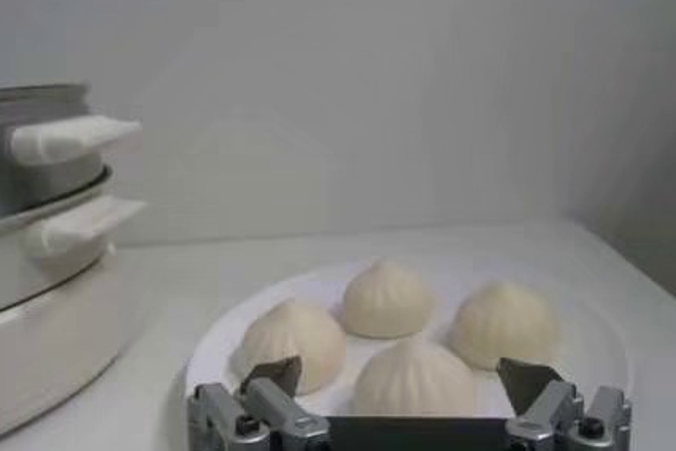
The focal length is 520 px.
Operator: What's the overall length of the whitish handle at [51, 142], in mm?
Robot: 93 mm.
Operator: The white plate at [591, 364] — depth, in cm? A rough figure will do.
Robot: 39 cm.
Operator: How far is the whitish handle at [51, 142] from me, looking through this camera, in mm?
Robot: 323 mm.
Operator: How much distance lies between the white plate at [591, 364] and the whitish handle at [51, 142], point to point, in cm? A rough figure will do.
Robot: 40 cm.
